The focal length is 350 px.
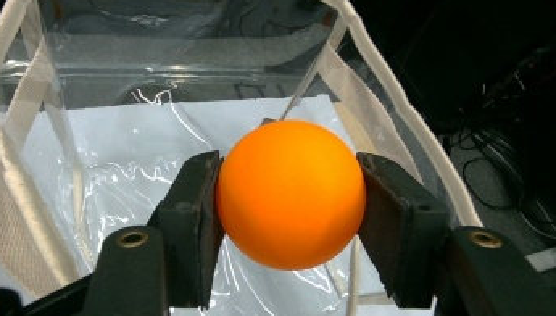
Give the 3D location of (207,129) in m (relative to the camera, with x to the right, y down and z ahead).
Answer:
(-0.084, -0.033, 0.411)

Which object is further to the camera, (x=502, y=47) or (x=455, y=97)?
(x=455, y=97)

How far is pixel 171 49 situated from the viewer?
0.30 metres

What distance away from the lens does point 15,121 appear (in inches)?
6.80

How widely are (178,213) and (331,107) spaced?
0.47 m

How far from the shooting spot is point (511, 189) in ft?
5.23

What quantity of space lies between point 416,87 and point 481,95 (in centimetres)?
32.2

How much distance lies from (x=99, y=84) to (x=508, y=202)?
1.71 meters

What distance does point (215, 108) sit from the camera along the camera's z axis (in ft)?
1.43

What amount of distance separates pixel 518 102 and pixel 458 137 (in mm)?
344

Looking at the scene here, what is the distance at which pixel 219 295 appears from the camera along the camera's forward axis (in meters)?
0.32

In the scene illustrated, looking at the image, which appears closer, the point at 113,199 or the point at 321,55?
the point at 321,55

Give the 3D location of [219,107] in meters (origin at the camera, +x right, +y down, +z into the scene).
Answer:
(-0.074, -0.064, 0.440)

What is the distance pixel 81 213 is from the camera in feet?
1.02

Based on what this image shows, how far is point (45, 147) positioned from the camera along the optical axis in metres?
0.34

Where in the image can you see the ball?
(289, 192)

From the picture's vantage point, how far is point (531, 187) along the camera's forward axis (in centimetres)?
152.0

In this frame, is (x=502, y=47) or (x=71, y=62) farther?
(x=502, y=47)
